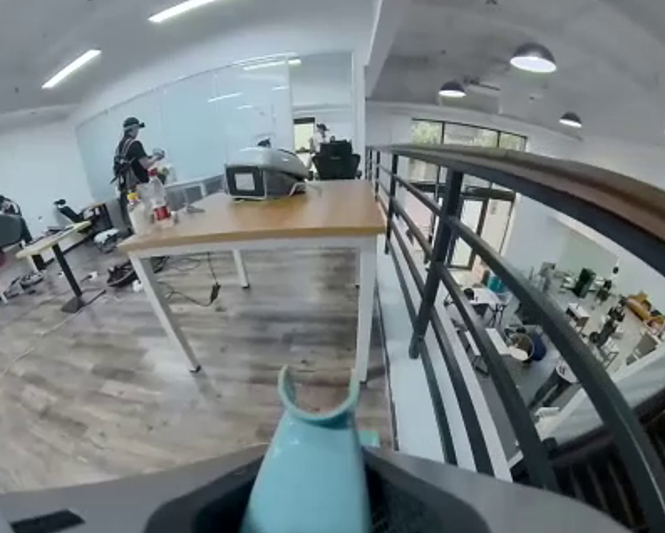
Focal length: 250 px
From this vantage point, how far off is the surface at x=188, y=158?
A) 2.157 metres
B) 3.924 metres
B)

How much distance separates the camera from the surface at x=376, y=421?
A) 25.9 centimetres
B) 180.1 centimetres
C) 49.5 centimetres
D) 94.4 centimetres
D)

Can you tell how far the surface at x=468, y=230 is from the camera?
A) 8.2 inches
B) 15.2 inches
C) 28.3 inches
C)

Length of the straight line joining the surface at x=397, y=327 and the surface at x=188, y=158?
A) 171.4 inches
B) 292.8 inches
A)

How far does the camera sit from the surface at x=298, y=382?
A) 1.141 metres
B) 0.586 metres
A)

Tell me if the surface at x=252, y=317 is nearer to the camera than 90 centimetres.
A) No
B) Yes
A)

